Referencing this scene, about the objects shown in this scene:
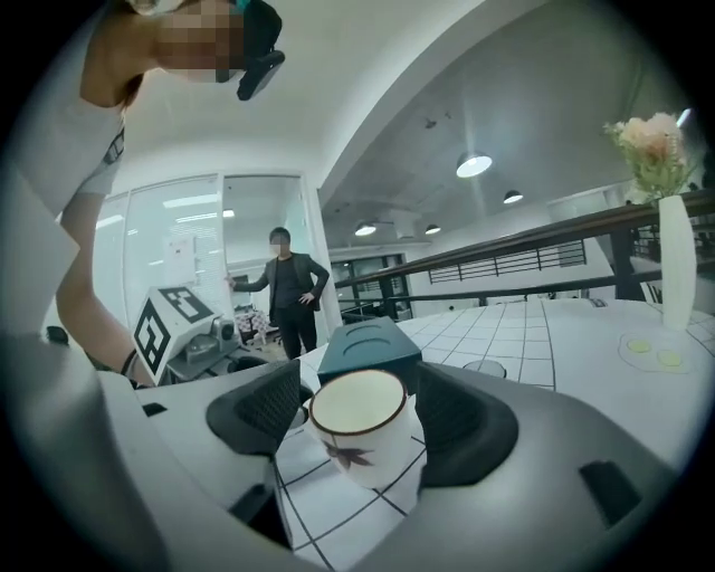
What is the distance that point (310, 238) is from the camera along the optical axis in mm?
1755

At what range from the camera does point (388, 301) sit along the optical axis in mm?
1281

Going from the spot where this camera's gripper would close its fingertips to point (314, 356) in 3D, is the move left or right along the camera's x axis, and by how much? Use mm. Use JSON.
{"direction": "left", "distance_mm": 113}

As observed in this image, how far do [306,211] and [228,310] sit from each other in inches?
50.19

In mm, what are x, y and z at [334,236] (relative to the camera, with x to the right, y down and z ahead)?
(-667, -1381, 4831)

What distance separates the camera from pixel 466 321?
43.4cm

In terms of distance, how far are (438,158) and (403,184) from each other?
1.12 meters

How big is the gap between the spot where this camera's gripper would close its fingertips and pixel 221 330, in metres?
0.14

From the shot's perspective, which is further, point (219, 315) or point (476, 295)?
point (476, 295)

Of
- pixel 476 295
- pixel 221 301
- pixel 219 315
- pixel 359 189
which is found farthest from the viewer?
pixel 359 189

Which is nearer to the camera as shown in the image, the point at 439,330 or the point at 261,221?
the point at 439,330

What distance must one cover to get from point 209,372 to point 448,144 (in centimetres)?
427.8

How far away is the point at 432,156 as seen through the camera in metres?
2.97

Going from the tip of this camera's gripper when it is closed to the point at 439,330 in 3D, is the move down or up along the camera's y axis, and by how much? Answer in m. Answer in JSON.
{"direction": "down", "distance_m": 0.076}

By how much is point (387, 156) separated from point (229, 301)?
3575mm

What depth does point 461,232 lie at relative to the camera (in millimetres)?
5336

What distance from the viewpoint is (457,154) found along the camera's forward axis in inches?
113.39

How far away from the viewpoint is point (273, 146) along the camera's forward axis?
1571mm

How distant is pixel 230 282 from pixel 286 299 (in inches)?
22.37

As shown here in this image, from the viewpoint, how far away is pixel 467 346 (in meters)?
0.30

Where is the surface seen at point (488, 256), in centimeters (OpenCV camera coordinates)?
(57.4, -11.8, 62.7)

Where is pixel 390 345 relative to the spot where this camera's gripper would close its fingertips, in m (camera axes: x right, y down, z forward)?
(0.060, 0.047, 0.153)

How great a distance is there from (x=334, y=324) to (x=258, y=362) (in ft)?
5.47

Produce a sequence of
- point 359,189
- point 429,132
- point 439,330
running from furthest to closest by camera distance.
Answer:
1. point 359,189
2. point 429,132
3. point 439,330

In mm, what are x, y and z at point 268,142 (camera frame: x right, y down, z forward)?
(-1063, -1692, 1540)

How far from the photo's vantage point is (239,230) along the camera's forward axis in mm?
1518

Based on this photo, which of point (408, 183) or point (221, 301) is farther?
point (408, 183)
